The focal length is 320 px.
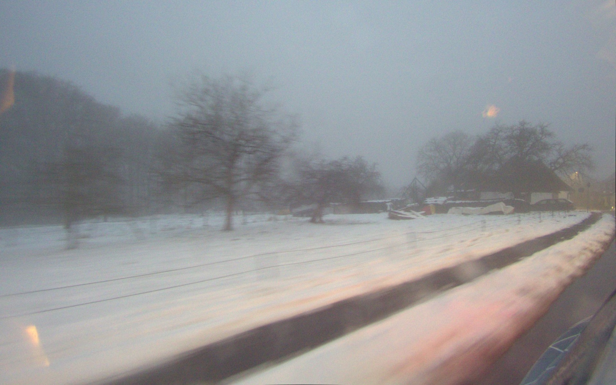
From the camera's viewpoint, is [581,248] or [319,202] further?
[319,202]

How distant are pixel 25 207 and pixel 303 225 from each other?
1408cm

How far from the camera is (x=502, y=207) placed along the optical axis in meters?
30.0

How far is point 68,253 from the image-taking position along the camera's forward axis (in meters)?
10.7

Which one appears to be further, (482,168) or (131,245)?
(482,168)

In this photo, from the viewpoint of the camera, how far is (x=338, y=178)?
24.3 m

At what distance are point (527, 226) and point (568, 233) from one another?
140 centimetres

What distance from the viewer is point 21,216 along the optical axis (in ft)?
40.7

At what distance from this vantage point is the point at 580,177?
30.9 m

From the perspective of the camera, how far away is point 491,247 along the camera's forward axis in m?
7.44

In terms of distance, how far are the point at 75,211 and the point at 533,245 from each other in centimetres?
1550

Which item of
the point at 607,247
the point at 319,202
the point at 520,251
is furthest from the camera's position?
the point at 319,202

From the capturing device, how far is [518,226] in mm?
11613

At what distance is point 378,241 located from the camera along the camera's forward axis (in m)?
9.49

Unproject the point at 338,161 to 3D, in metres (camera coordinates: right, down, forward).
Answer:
(2.72, -2.04, 24.91)

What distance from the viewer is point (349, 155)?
25.0 metres

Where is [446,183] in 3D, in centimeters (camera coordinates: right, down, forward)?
(1991, -74, 4434)

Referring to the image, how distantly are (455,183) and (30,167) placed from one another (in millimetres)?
39589

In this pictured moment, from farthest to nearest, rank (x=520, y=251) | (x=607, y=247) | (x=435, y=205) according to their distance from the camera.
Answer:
(x=435, y=205) > (x=607, y=247) > (x=520, y=251)

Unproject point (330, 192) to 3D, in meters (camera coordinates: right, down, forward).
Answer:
(2.02, 0.24, 23.63)

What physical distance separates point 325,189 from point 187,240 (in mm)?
12280

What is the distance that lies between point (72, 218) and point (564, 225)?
19.6m

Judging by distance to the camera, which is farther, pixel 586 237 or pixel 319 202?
pixel 319 202
